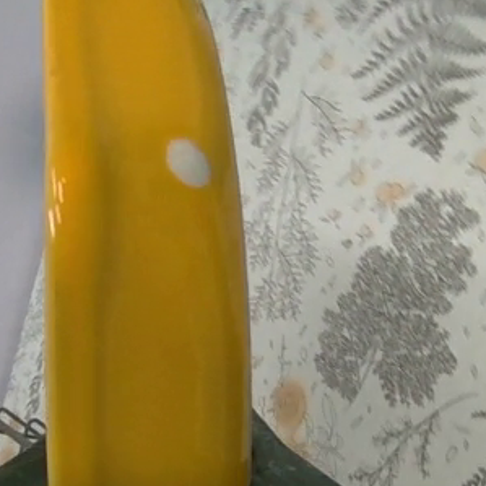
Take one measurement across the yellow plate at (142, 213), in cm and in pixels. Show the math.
Physical span ~ 2.5 cm
Opposite edges: (46, 308), (247, 308)
Span in pixels = 247 - 46 = 201 px
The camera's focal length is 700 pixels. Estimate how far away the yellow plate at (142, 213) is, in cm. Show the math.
Depth = focal length * physical span / span in pixels = 700 * 2.5 / 201 = 8.7 cm
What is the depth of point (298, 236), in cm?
45.5
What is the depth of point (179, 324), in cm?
8.1
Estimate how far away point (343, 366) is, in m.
0.415
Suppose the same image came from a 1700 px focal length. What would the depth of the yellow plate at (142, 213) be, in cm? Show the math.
Depth = focal length * physical span / span in pixels = 1700 * 2.5 / 201 = 21.1 cm
